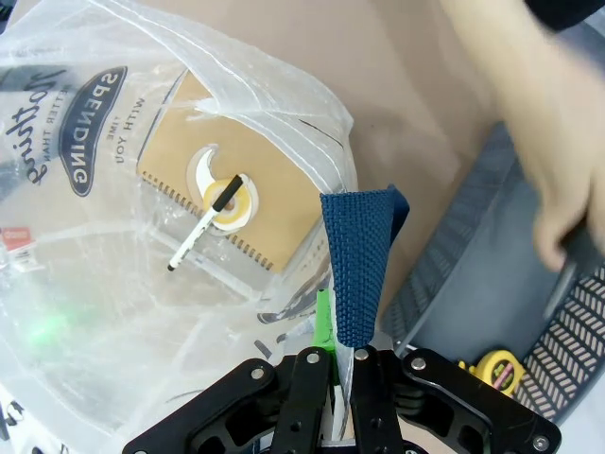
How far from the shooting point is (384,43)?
32.5cm

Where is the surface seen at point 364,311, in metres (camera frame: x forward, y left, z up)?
(0.112, -0.021, -0.026)

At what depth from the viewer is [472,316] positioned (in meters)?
0.364

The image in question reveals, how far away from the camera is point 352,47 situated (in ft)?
1.084

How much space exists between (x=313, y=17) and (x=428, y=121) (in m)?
0.171

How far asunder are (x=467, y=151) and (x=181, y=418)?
0.356 m

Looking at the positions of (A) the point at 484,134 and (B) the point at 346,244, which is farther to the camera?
(A) the point at 484,134

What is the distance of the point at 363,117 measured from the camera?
343mm

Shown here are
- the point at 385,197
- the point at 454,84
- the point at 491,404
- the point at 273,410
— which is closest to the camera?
the point at 491,404

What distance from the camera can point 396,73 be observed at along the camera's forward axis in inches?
12.97

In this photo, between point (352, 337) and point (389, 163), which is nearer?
point (352, 337)

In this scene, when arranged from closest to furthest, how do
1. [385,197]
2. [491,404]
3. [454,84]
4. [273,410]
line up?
[491,404] < [273,410] < [385,197] < [454,84]

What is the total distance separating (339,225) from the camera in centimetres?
11.6

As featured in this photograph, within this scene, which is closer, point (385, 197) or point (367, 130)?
point (385, 197)

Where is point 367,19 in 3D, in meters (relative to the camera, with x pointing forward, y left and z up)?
(0.321, -0.070, 0.234)

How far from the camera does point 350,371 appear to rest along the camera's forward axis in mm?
101

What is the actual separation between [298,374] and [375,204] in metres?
0.063

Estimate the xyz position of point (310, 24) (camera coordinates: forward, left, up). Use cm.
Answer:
(33.0, -0.8, 23.1)

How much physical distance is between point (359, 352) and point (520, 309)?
0.353 m

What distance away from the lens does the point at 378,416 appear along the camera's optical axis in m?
0.077

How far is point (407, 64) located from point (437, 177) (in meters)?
0.126

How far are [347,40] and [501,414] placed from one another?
364 mm

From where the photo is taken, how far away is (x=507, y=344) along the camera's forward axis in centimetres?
36.3
